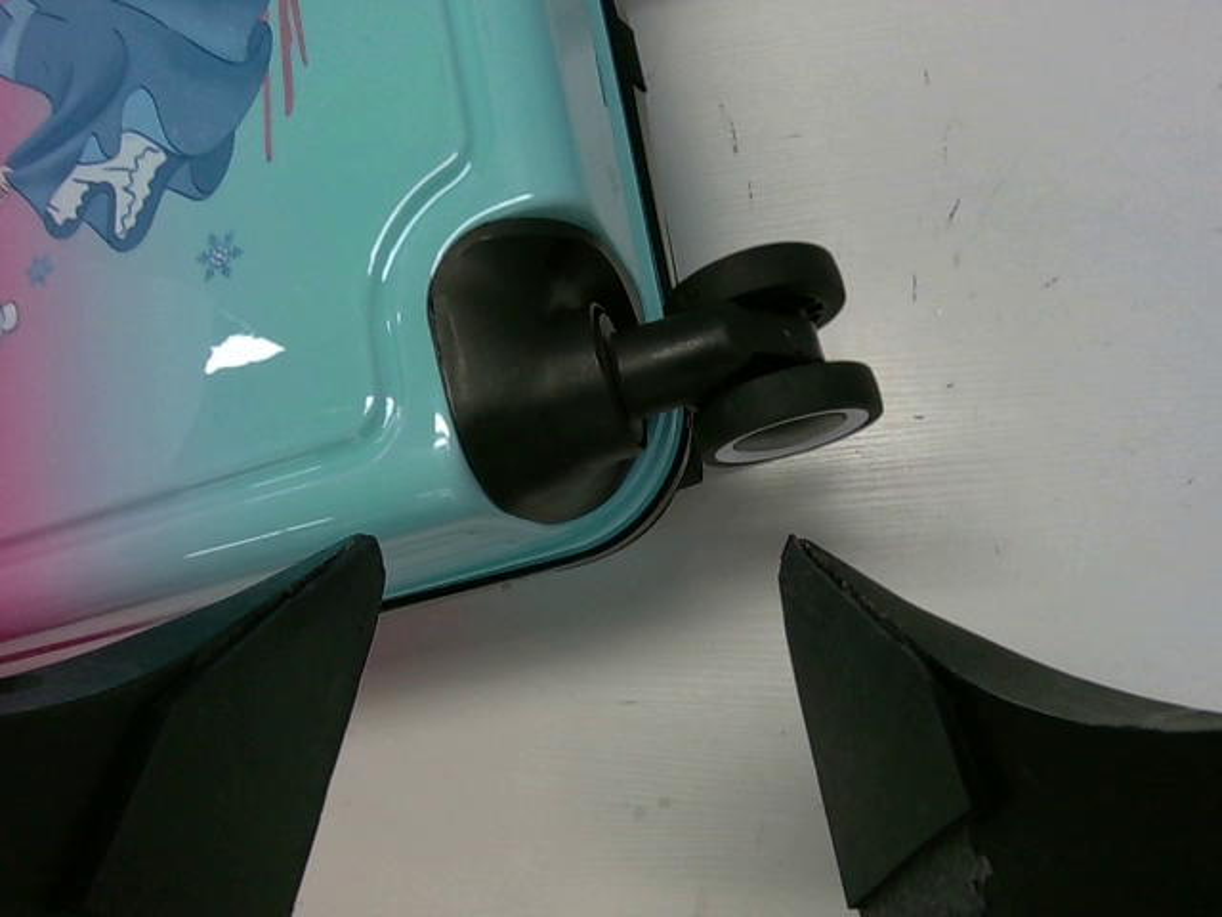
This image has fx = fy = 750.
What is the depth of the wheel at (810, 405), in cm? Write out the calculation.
Real size ≈ 5.1 cm
Edges: (696, 440), (877, 385)
Size in the image = sqrt((877 - 696)^2 + (440 - 385)^2) = 189 px
Distance = focal length * real size / size in the image = 750 * 5.1 / 189 = 20.2 cm
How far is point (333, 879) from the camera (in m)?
0.43
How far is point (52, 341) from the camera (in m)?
0.23
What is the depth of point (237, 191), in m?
0.22
